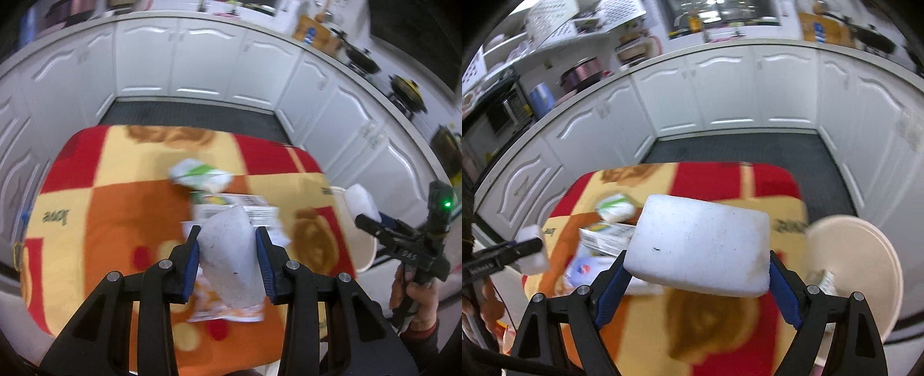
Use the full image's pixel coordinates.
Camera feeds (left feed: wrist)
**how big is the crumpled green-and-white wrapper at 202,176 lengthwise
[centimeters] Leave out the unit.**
8.6

